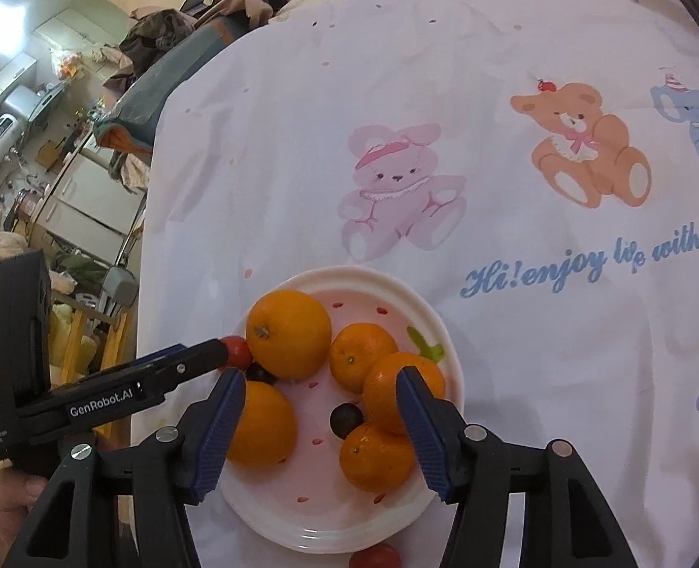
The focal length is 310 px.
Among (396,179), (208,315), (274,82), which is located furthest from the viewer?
(274,82)

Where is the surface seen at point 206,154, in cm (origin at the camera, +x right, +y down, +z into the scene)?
(-19.5, -18.3, 37.7)

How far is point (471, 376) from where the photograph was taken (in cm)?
16.5

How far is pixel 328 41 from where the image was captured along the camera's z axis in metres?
0.380

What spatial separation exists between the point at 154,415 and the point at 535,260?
0.351 meters

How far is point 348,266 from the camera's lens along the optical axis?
0.721 feet

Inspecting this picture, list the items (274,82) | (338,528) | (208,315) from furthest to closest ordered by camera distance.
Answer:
(274,82) > (208,315) > (338,528)

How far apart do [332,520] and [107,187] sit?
2.756 meters

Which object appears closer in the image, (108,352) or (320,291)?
(320,291)

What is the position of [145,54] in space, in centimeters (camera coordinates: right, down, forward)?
(-48.4, -58.4, 49.2)

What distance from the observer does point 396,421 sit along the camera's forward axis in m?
0.146

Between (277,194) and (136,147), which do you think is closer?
(277,194)

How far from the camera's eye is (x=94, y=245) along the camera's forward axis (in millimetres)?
1762

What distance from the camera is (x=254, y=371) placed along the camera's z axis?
0.730 ft

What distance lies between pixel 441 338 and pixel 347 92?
309 millimetres

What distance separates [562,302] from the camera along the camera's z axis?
0.495ft

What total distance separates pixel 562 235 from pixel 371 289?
5.28 inches

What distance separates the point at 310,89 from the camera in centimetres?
35.9

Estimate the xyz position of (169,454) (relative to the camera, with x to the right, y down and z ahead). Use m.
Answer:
(-0.046, 0.045, 0.064)

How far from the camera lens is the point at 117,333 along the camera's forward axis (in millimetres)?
1169

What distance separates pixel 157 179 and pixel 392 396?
0.432 meters

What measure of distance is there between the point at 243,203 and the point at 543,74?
1.149 ft

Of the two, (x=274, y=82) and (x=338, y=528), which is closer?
(x=338, y=528)
